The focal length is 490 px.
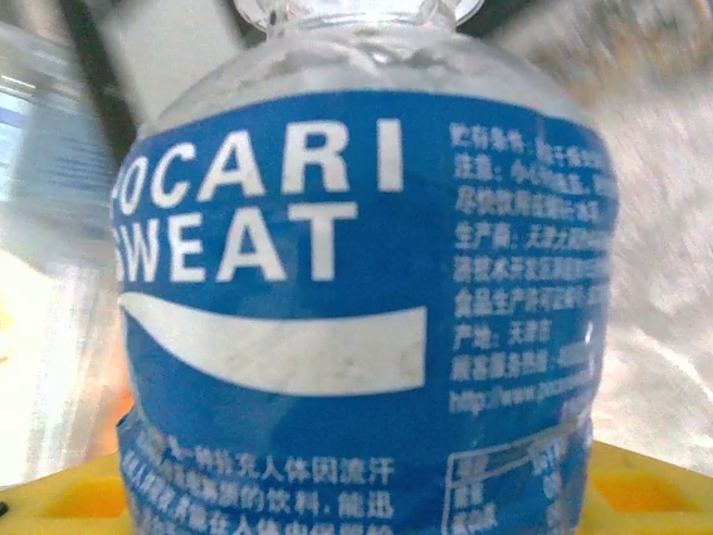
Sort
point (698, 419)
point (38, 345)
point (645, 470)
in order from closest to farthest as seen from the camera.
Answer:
point (645, 470) → point (698, 419) → point (38, 345)

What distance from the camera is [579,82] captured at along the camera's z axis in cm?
13.2

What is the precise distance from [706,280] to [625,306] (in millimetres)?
19

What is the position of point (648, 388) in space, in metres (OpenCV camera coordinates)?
(0.076, 0.032, 0.127)

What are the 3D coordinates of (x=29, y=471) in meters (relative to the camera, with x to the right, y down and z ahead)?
(-0.104, 0.065, 0.156)

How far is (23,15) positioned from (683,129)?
29.0 cm

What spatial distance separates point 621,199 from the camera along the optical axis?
5.07 inches

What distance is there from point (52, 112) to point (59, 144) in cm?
1.1

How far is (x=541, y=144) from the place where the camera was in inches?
2.20

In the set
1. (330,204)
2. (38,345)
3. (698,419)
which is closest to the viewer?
(330,204)

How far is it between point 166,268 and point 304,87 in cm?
2.5

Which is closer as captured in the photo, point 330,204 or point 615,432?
point 330,204

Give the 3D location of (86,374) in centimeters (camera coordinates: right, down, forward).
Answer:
(-8.3, 3.3, 15.1)

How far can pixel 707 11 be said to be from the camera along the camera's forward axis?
119mm

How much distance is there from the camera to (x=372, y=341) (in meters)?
0.05

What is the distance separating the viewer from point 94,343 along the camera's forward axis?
14.8 cm

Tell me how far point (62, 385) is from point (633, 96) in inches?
7.22

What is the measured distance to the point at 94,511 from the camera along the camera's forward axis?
69 mm

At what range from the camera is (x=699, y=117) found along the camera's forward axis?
120mm

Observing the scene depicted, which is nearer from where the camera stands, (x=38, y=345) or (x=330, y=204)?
(x=330, y=204)

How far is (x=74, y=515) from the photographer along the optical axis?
0.07 m

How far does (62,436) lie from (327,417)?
14.4cm

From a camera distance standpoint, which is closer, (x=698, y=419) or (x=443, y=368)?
(x=443, y=368)
